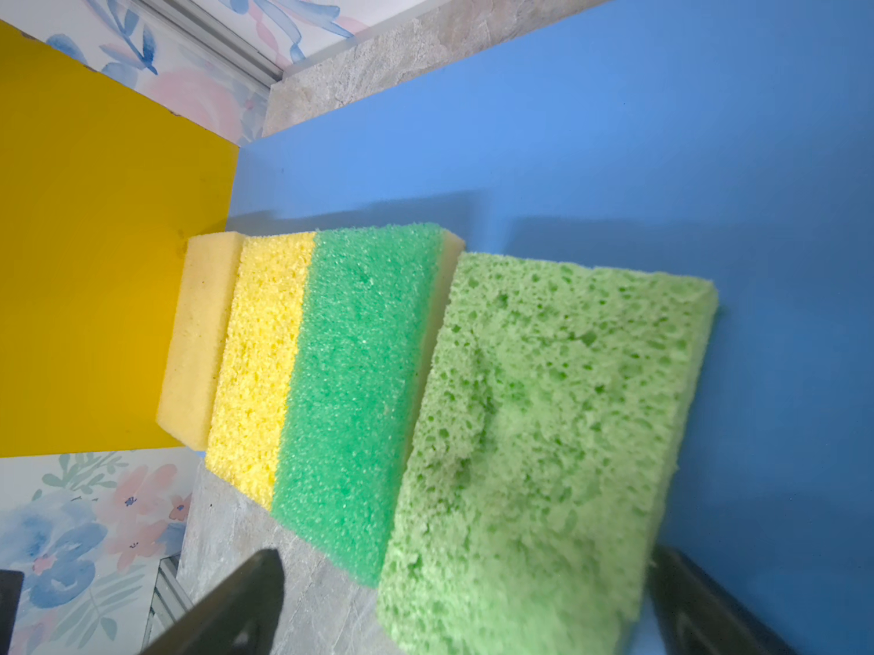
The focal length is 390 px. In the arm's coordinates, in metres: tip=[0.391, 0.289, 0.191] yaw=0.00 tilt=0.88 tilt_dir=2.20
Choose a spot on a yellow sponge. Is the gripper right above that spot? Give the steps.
Yellow sponge: pixel (266, 310)
Where the gripper would land: (486, 559)
Error right in the picture ≈ -0.128 m
Error up in the picture ≈ 0.087 m
Picture right, in the arm's axes = (cos(yaw), sin(yaw)) = (cos(0.00), sin(0.00)) = (1.000, 0.000)
Picture up, in the arm's axes = (-sin(yaw), cos(yaw)) = (0.000, 1.000)
Move = error right · picture right + error up · picture up = -0.128 · (1.000, 0.000) + 0.087 · (0.000, 1.000) = (-0.128, 0.087) m
Target = tip + move = (0.391, 0.289) + (-0.128, 0.087) = (0.263, 0.376) m
Distance to move = √((-0.128)² + 0.087²) = 0.155 m
Lined up (within 0.02 m)? 0.155 ≥ 0.02, so no
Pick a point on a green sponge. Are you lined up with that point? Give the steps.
Green sponge: pixel (572, 349)
Where the gripper would land: (486, 559)
Error right in the picture ≈ 0.028 m
Error up in the picture ≈ 0.049 m
Picture right, in the arm's axes = (cos(yaw), sin(yaw)) = (cos(0.00), sin(0.00)) = (1.000, 0.000)
Picture up, in the arm's axes = (-sin(yaw), cos(yaw)) = (0.000, 1.000)
Move = error right · picture right + error up · picture up = 0.028 · (1.000, 0.000) + 0.049 · (0.000, 1.000) = (0.028, 0.049) m
Target = tip + move = (0.391, 0.289) + (0.028, 0.049) = (0.419, 0.338) m
Distance to move = √(0.028² + 0.049²) = 0.056 m
Lined up (within 0.02 m)? 0.056 ≥ 0.02, so no
